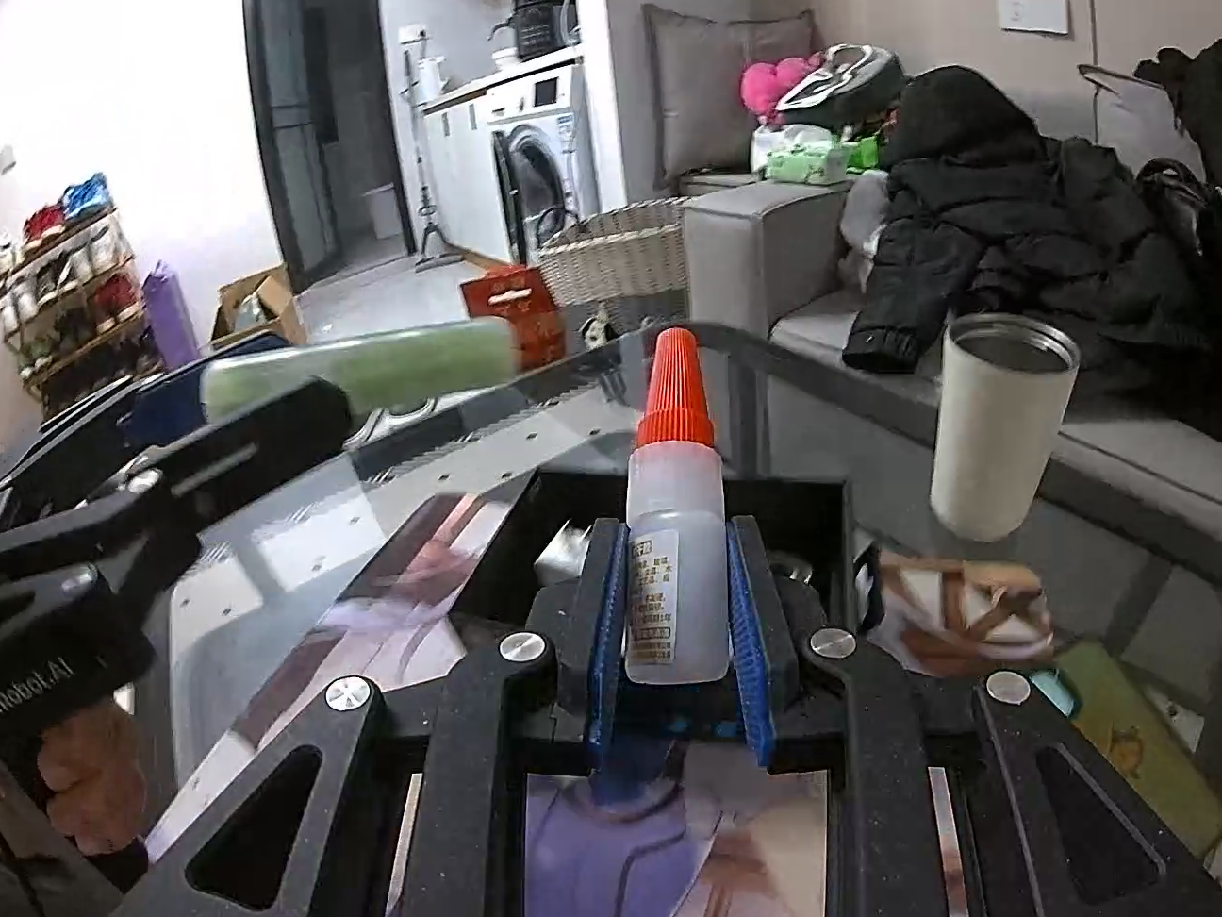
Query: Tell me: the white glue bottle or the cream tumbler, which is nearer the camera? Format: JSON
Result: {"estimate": "white glue bottle"}
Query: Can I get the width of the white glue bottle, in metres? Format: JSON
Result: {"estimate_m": 0.020}
